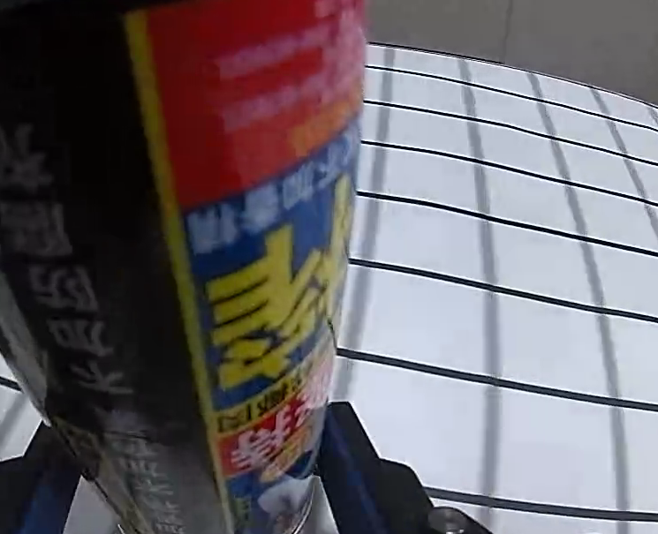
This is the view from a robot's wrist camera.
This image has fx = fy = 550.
In terms of distance to the camera, between point column 70, row 358 and point column 556, row 13 the larger belongs to point column 556, row 13.
Along the camera's viewing axis, point column 67, row 527 is 11 cm out.
Seen from the camera, point column 222, row 503 lies at a depth of 8 cm.
Comparing point column 135, row 519 with point column 307, row 342, the nearer to the camera is point column 307, row 342.
Point column 392, row 13 sits 132 cm from the camera.
The estimated distance from point column 135, row 519 to point column 392, row 13 is 144 cm.
